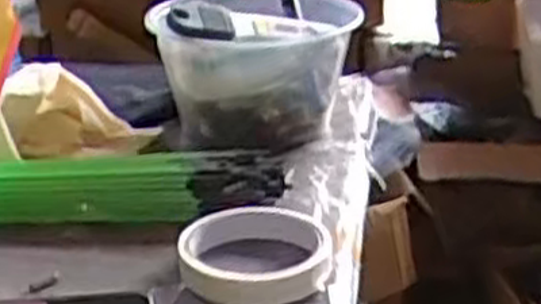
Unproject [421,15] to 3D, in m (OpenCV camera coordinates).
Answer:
(0.323, -0.294, 2.178)

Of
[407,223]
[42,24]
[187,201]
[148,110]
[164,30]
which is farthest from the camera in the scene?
[42,24]

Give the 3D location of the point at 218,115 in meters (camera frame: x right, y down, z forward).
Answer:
(-0.038, -0.027, 0.728)

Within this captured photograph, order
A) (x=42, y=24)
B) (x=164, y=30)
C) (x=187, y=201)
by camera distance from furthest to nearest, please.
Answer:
1. (x=42, y=24)
2. (x=164, y=30)
3. (x=187, y=201)

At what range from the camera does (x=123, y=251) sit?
60.5 centimetres

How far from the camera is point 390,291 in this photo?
1.646 m

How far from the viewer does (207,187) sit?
62.7cm

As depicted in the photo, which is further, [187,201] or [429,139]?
[429,139]

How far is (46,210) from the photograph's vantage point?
632 mm

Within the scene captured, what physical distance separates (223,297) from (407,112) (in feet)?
4.141

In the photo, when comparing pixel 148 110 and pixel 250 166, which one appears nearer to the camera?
pixel 250 166

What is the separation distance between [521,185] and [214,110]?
1.088 meters

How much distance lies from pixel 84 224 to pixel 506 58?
1344 millimetres

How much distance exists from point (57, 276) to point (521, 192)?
1265mm

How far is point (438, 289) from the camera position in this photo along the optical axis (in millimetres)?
1700

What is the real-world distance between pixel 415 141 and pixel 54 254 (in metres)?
1.215

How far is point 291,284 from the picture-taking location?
1.797 ft

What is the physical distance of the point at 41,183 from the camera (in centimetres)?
63.5

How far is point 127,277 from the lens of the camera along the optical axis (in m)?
0.582

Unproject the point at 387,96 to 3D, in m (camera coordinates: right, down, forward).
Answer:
(0.199, -0.095, 1.736)

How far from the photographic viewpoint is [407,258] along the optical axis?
5.415 feet

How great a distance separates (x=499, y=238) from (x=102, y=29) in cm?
78.9

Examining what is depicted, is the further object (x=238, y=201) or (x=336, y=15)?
(x=336, y=15)
